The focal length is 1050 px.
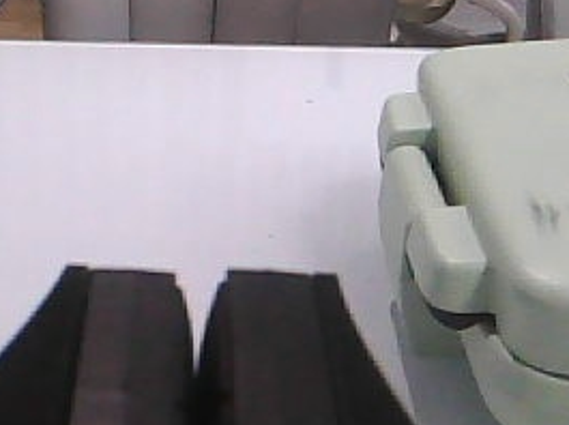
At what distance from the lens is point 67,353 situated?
9.8cm

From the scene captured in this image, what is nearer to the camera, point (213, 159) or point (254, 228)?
point (254, 228)

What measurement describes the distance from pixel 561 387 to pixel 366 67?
21.17 inches

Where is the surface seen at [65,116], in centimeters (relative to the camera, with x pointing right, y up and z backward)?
(-15.8, 6.8, -74.7)

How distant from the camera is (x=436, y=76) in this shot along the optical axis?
1.787 ft

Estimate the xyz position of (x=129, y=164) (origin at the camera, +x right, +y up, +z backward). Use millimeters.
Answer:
(-100, 31, -677)

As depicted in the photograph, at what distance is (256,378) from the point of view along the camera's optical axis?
0.095m

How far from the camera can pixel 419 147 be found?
51.6cm

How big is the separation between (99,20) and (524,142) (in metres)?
1.014

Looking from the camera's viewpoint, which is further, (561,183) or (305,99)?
(305,99)

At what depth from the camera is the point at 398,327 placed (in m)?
0.505

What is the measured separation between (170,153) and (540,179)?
0.317 meters

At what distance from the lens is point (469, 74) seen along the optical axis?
21.21 inches

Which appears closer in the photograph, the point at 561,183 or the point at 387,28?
the point at 561,183

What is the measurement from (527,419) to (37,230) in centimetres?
30.6

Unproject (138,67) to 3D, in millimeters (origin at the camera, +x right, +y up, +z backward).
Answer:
(-121, 120, -861)

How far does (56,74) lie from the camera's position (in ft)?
2.741

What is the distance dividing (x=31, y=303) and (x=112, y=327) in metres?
0.428

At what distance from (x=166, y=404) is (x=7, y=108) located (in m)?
0.700

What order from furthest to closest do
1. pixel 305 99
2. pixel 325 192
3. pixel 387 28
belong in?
1. pixel 387 28
2. pixel 305 99
3. pixel 325 192

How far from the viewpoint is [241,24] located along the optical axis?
57.24 inches

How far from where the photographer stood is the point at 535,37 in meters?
1.295

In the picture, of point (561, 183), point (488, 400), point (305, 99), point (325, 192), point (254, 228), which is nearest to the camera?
point (488, 400)
